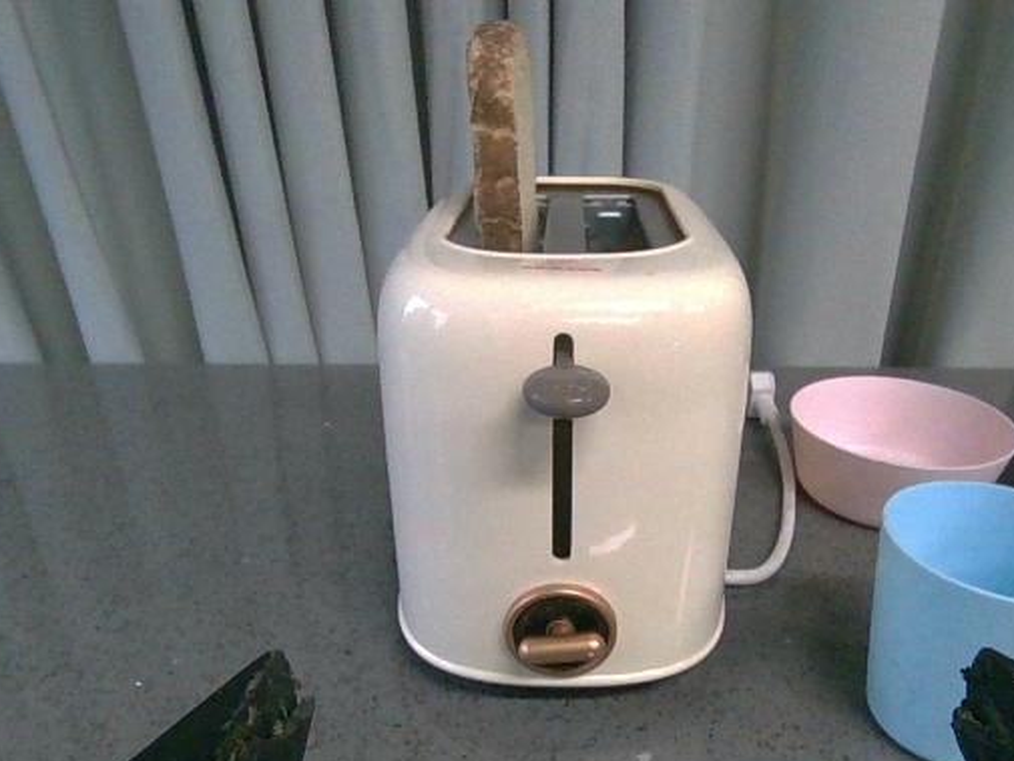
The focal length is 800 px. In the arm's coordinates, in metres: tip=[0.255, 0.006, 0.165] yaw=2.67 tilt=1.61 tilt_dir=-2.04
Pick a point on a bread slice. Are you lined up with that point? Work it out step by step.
Bread slice: at (498, 69)
Where the gripper would land if lowered vertically: below the picture
Gap right in the picture ~ -0.028 m
Gap up in the picture ~ 0.238 m
Picture right, in the arm's axes = (cos(yaw), sin(yaw)) = (cos(2.67), sin(2.67)) = (-0.891, 0.454)
Picture up, in the arm's axes = (-sin(yaw), cos(yaw)) = (-0.454, -0.891)
Move = gap right * picture right + gap up * picture up = -0.028 * (-0.891, 0.454) + 0.238 * (-0.454, -0.891) = (-0.083, -0.225) m
Target = tip + move = (0.255, 0.006) + (-0.083, -0.225) = (0.172, -0.219) m
Distance to move = sqrt((-0.083)**2 + (-0.225)**2) = 0.240 m
Lined up (within 0.02 m)? 0.240 >= 0.02, so no
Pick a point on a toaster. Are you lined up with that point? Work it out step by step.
Toaster: at (567, 380)
Where the gripper would land if lowered vertically: below the picture
Gap right in the picture ~ -0.005 m
Gap up in the picture ~ 0.130 m
Picture right, in the arm's axes = (cos(yaw), sin(yaw)) = (cos(2.67), sin(2.67)) = (-0.891, 0.454)
Picture up, in the arm's axes = (-sin(yaw), cos(yaw)) = (-0.454, -0.891)
Move = gap right * picture right + gap up * picture up = -0.005 * (-0.891, 0.454) + 0.130 * (-0.454, -0.891) = (-0.055, -0.118) m
Target = tip + move = (0.255, 0.006) + (-0.055, -0.118) = (0.200, -0.112) m
Distance to move = sqrt((-0.055)**2 + (-0.118)**2) = 0.130 m
Lined up (within 0.02 m)? 0.130 >= 0.02, so no
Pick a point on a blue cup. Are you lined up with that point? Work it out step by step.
Blue cup: at (998, 567)
Where the gripper would land if lowered vertically: below the picture
Gap right in the picture ~ 0.163 m
Gap up in the picture ~ 0.172 m
Picture right, in the arm's axes = (cos(yaw), sin(yaw)) = (cos(2.67), sin(2.67)) = (-0.891, 0.454)
Picture up, in the arm's axes = (-sin(yaw), cos(yaw)) = (-0.454, -0.891)
Move = gap right * picture right + gap up * picture up = 0.163 * (-0.891, 0.454) + 0.172 * (-0.454, -0.891) = (-0.223, -0.079) m
Target = tip + move = (0.255, 0.006) + (-0.223, -0.079) = (0.032, -0.073) m
Distance to move = sqrt((-0.223)**2 + (-0.079)**2) = 0.237 m
Lined up (within 0.02 m)? 0.237 >= 0.02, so no
